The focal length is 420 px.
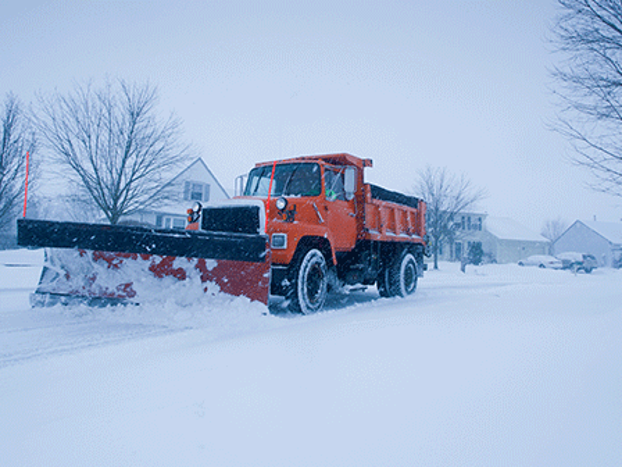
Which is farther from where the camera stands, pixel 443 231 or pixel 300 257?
pixel 443 231

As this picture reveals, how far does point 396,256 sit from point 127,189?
9.87 meters

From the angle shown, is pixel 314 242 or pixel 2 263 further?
pixel 2 263

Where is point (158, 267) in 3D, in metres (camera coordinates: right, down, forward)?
(-1.96, 0.44, 5.43)

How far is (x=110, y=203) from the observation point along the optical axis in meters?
14.6

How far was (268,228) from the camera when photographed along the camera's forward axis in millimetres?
5695

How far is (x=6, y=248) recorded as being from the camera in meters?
31.4

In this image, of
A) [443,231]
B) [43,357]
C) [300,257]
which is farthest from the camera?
[443,231]

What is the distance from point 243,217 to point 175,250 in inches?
43.8

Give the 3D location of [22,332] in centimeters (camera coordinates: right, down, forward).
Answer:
(-296, 102, 430)

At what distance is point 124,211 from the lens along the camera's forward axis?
48.7ft

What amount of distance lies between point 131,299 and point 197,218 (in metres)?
1.85

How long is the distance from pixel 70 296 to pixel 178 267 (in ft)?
4.62

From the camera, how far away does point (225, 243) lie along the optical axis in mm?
5142

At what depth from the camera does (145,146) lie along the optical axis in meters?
14.4

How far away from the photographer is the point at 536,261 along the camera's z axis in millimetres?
36954

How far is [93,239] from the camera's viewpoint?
5078 mm

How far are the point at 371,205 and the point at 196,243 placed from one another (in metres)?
3.96

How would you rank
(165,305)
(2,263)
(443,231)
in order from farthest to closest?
(443,231), (2,263), (165,305)

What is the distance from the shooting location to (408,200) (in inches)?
396

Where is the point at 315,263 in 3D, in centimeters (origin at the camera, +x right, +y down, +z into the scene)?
(7, 45, 643)

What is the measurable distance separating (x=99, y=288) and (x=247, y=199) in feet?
7.79

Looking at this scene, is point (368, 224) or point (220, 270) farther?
point (368, 224)
